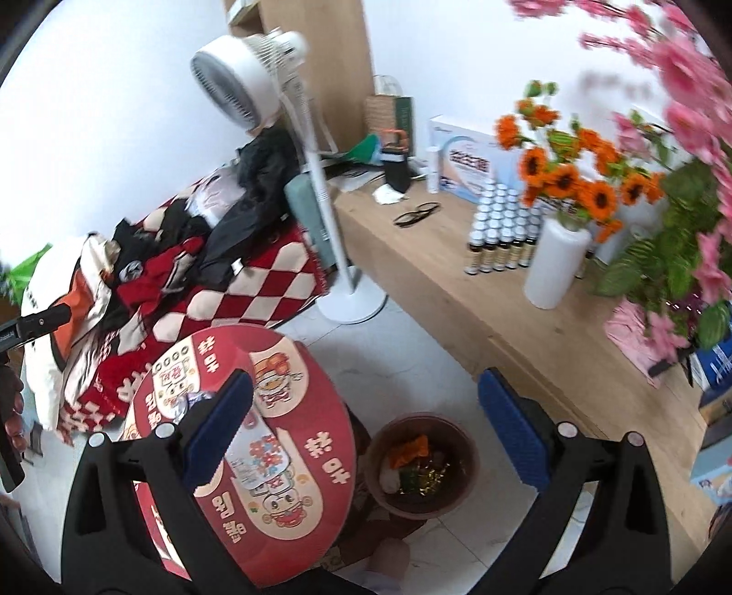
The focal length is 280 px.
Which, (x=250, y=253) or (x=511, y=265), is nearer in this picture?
(x=511, y=265)

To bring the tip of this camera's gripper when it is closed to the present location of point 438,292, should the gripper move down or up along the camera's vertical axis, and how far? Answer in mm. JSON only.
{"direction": "up", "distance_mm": 39}

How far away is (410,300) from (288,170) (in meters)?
0.589

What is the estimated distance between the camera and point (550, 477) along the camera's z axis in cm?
5.3

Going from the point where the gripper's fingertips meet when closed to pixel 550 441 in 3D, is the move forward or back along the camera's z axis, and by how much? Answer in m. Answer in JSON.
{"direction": "back", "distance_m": 0.067}

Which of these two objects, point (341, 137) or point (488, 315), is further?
point (341, 137)

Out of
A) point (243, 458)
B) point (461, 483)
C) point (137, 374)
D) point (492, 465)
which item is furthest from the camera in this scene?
point (137, 374)

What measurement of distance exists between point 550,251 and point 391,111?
2.463ft

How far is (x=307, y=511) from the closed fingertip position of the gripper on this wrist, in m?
0.395

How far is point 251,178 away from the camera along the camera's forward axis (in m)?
0.820

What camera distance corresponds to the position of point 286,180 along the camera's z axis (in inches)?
34.86

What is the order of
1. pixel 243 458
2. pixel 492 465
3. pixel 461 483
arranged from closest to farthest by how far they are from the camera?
pixel 243 458
pixel 461 483
pixel 492 465

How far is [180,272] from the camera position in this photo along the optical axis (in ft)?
2.691

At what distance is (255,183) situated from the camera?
82.2 cm

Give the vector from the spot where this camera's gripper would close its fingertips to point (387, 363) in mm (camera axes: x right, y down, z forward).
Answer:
(73, 214, 857)

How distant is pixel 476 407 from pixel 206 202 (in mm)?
1200

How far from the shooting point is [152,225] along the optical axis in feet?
3.348

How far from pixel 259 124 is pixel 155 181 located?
882mm

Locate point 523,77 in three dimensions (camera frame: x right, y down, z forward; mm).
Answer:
(388, -535, 461)

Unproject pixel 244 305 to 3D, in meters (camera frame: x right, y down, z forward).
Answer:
(-0.448, 0.047, 0.958)

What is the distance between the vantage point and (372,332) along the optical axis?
42.34 inches

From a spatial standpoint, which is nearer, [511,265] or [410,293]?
[511,265]

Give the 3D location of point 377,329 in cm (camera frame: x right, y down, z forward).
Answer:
(3.9, 14.1, 107.9)

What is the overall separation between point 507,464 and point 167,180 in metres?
1.798

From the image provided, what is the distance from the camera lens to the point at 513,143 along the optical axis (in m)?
0.334

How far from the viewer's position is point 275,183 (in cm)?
85.7

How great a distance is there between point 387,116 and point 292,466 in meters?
1.061
